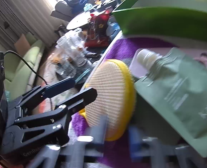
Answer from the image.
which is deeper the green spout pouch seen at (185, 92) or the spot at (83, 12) the spot at (83, 12)
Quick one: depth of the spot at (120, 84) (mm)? 104 millimetres
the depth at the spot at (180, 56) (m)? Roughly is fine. 0.11 metres
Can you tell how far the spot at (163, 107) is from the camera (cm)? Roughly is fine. 9 centimetres
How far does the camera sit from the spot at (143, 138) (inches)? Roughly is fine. 3 inches
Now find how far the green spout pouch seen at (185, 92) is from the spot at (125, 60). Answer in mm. 134 millimetres
